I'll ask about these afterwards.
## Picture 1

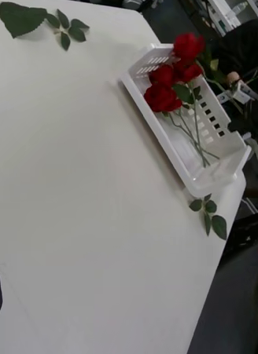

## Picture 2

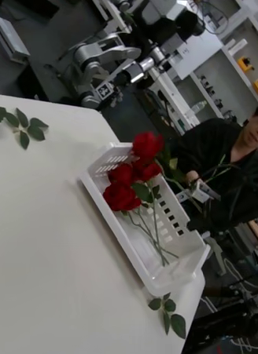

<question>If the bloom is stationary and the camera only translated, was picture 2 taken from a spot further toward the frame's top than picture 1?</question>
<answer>yes</answer>
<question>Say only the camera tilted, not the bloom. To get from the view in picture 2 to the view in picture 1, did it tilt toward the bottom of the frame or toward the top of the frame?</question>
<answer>toward the bottom of the frame</answer>
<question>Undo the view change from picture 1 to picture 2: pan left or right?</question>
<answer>left</answer>
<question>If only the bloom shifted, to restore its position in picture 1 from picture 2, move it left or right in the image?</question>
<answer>right</answer>
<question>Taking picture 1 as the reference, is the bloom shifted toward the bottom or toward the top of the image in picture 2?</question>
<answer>toward the bottom</answer>
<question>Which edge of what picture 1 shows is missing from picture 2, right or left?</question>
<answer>left</answer>
